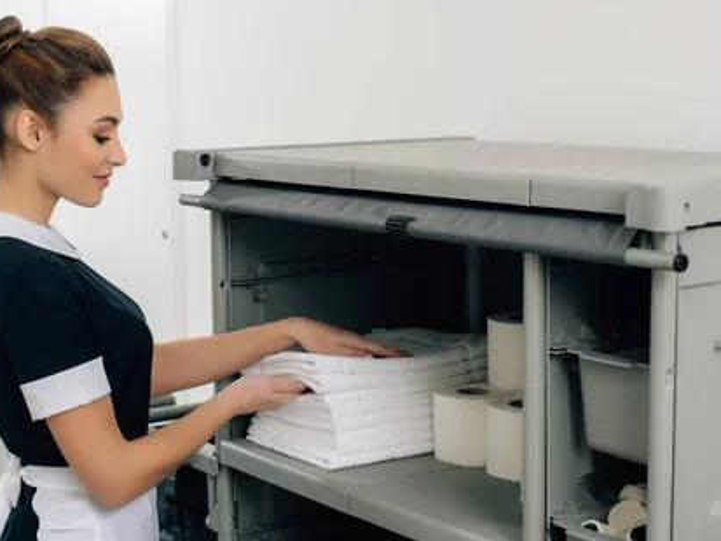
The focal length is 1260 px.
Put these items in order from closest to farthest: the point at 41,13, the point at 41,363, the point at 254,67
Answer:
the point at 41,363 < the point at 254,67 < the point at 41,13

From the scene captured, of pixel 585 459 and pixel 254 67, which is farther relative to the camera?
pixel 254 67

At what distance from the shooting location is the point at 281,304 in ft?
6.15

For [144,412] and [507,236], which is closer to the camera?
[507,236]

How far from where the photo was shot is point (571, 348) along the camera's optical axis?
51.4 inches

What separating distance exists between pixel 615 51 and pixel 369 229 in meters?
0.61

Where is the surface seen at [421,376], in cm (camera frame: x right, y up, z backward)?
(8, -14, -172)

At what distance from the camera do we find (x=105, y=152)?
65.5 inches

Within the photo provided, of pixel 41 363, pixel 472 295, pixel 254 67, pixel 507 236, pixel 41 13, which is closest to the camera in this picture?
pixel 507 236

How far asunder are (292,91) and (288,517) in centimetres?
98

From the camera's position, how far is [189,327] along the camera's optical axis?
2996 mm

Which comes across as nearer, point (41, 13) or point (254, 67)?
point (254, 67)

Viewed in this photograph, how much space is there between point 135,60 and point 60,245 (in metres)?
1.48

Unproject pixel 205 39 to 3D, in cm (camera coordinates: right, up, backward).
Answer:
(-35, 52, -281)

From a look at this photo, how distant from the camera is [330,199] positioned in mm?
1579

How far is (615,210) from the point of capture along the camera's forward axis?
1190 mm

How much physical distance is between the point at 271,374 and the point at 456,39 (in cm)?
72

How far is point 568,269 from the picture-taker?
1.32m

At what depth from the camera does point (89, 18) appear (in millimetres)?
3233

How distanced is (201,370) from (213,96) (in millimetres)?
1109

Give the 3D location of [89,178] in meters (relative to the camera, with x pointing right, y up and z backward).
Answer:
(-0.36, 0.12, -1.67)

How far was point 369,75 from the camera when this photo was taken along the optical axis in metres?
2.35

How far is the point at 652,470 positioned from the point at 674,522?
6cm
